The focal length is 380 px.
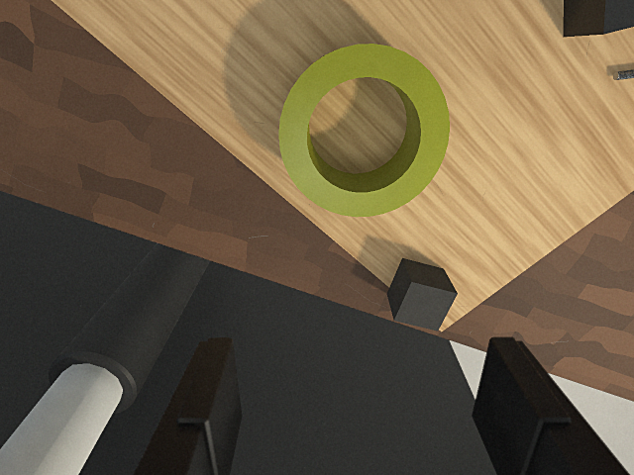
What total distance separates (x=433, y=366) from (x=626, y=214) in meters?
0.703

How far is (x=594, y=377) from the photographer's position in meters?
0.411

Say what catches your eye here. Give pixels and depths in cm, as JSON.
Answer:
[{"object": "cube", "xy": [420, 295], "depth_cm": 31.9}]

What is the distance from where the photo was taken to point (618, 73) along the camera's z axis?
0.275m

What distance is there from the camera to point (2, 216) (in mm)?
833

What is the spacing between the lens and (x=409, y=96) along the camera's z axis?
24.5 centimetres

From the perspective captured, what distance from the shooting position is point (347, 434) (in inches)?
26.66

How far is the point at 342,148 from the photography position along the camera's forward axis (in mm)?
308

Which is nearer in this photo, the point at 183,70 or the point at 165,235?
the point at 183,70

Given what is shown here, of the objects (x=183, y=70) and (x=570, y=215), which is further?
(x=570, y=215)

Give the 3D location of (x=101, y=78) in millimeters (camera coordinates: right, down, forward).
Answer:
(-162, -119, 289)

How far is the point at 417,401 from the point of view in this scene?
81.8 cm

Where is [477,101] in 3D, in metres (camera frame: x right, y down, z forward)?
(0.122, -0.103, 0.291)

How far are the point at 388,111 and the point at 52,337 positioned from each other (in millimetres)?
642

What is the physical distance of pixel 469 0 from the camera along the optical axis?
26.3 centimetres

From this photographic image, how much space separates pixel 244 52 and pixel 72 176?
0.178 metres

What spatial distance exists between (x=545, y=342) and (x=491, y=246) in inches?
5.25

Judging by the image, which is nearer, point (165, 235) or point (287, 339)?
point (165, 235)
